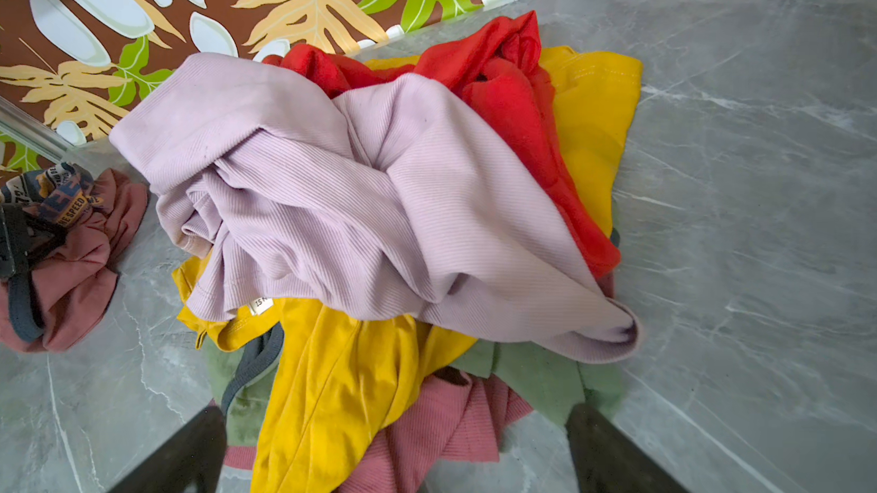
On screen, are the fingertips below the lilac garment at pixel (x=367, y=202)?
Yes

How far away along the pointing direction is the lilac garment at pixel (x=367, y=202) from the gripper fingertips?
103 mm

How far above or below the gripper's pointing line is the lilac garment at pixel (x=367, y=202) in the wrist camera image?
Up: 15 mm

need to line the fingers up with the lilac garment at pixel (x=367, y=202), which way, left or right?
Left

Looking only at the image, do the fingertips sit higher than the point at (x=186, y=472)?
Yes

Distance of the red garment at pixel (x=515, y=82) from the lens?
237 mm

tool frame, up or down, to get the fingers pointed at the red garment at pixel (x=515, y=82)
Up

